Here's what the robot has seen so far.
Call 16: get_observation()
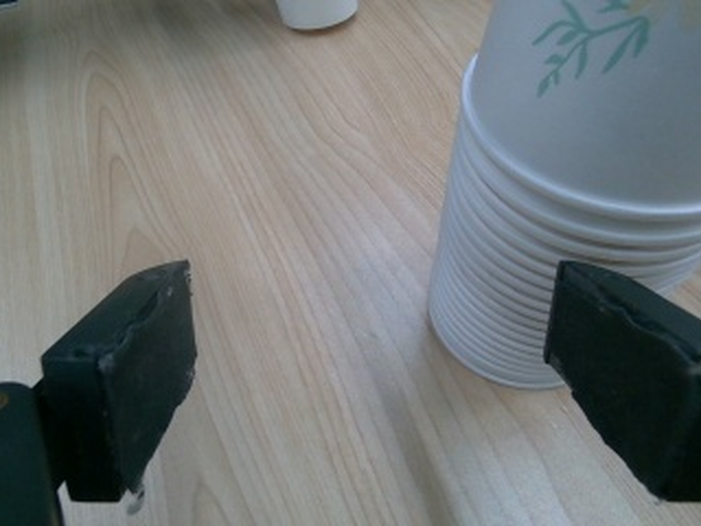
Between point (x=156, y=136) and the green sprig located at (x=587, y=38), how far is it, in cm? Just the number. 24.6
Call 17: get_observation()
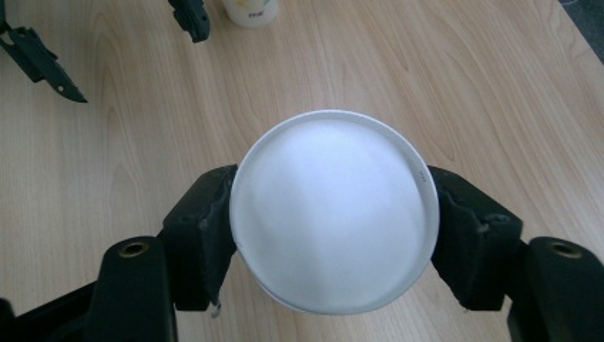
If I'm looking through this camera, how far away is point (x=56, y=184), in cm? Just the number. 26.8
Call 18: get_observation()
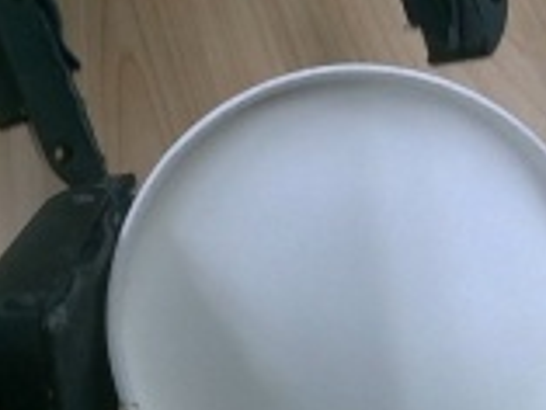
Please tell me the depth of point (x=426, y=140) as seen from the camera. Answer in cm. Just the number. 8.2
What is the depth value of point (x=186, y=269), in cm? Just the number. 8.3
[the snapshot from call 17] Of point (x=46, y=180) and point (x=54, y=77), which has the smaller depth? point (x=54, y=77)
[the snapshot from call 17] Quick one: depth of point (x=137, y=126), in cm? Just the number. 28.4
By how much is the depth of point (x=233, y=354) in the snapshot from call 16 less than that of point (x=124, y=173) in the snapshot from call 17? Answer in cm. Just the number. 7.7
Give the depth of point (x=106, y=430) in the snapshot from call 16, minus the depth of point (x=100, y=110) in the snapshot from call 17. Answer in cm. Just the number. -22.7
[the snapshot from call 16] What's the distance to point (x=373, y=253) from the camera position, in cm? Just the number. 21.8
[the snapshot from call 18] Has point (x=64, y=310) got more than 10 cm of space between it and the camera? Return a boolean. False
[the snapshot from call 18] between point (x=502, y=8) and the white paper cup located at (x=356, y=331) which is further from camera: point (x=502, y=8)
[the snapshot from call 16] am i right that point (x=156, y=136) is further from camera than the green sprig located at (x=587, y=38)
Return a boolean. True
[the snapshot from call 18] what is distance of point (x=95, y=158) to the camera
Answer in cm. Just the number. 12.5
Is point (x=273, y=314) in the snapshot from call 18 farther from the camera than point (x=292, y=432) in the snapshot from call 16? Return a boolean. False
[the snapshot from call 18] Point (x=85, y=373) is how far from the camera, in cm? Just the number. 7.8
